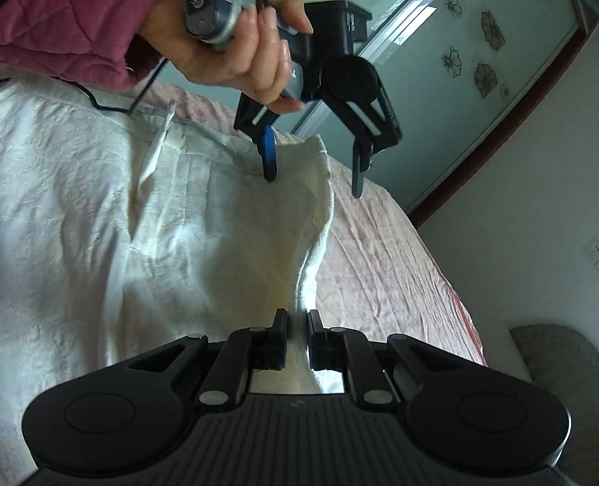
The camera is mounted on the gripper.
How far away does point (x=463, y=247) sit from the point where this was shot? Approximately 109.5 centimeters.
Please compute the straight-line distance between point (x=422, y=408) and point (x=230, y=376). Approximately 4.8 centimeters.
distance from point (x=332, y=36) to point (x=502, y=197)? Approximately 116.6 centimeters.
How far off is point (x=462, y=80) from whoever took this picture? Approximately 110.2 centimeters.
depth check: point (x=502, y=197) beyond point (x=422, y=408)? Yep.
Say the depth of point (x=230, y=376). Approximately 6.6 centimeters.
